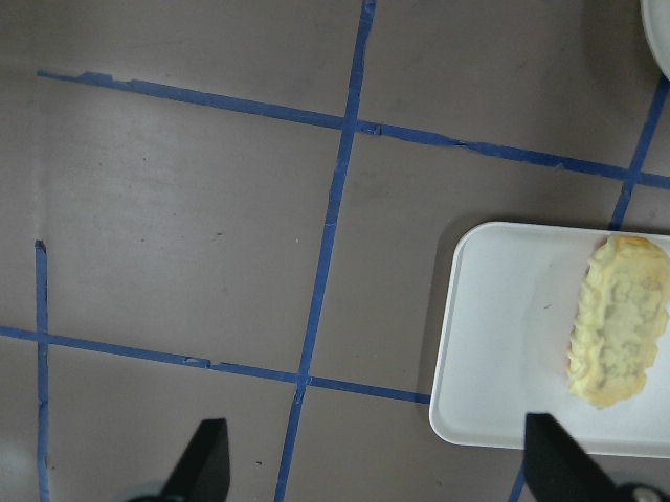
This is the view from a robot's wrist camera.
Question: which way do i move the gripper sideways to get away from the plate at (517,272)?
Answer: Left.

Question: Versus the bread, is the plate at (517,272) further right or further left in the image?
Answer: Left.

